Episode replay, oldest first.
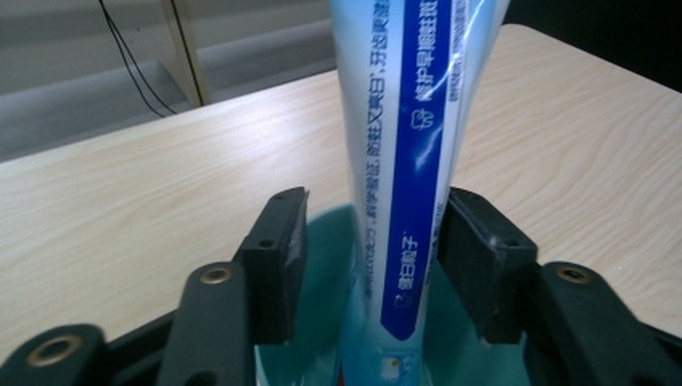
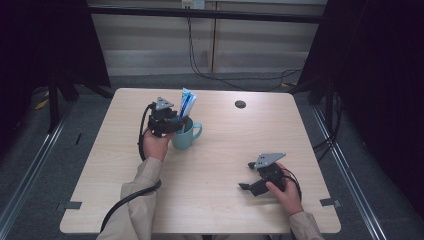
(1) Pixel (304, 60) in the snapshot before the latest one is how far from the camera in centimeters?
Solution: 180.7
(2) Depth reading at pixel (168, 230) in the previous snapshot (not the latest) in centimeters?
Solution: 24.2
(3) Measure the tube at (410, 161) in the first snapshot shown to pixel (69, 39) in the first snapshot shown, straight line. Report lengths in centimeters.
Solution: 136.0
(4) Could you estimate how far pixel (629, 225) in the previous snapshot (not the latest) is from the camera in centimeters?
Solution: 26.4
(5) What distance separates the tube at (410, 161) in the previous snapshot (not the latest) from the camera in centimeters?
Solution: 7.0
